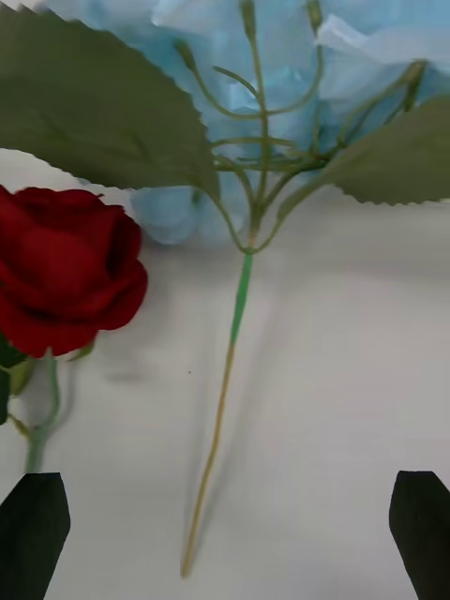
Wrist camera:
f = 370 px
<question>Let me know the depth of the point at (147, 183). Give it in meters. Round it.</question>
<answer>0.17 m.</answer>
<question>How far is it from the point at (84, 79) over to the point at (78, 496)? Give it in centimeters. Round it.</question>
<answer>22 cm.</answer>
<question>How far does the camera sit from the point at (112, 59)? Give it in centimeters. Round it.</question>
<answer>10 cm.</answer>
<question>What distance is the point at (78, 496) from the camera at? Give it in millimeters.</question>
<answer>217 mm.</answer>
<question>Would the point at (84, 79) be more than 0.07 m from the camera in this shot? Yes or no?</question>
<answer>Yes.</answer>
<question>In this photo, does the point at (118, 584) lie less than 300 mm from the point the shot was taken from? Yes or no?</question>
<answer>Yes.</answer>
